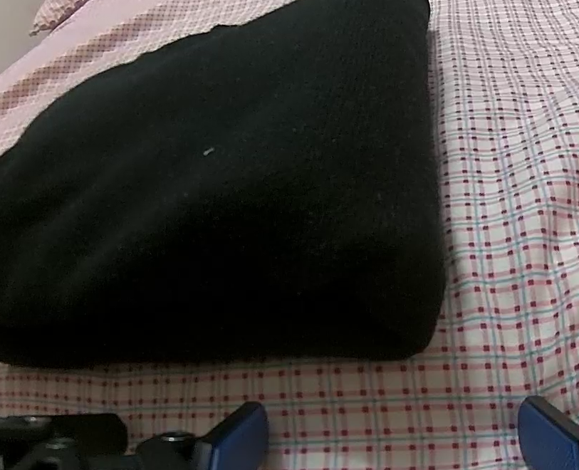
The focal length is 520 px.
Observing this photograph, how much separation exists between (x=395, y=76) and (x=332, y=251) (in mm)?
76

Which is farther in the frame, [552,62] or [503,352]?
[552,62]

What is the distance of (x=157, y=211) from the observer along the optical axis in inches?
6.09

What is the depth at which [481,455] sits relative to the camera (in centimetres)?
13.0

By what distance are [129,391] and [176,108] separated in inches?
4.13

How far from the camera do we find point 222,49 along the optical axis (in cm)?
22.1

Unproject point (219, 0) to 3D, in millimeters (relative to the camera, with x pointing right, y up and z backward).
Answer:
(-83, 252, -541)

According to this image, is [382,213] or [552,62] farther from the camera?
[552,62]

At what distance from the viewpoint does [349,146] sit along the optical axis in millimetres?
148

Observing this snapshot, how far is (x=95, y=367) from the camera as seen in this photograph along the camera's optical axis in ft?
0.590

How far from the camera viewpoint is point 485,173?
193mm

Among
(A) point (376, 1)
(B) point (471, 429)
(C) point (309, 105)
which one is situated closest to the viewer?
(B) point (471, 429)

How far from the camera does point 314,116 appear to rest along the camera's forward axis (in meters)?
0.156

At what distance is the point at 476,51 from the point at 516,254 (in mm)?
156

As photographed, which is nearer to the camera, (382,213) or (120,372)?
(382,213)

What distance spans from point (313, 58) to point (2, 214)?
13.3cm

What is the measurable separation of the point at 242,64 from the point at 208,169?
67mm

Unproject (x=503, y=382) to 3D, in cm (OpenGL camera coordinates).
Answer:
(6.0, -4.1, -14.0)

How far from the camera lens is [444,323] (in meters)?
0.155

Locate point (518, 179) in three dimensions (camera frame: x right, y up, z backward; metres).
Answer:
(0.083, 0.022, -0.184)

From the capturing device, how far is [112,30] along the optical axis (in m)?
0.573

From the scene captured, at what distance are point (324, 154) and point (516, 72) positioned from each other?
151 millimetres

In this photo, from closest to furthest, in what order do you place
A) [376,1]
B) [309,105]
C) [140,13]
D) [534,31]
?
[309,105] → [376,1] → [534,31] → [140,13]
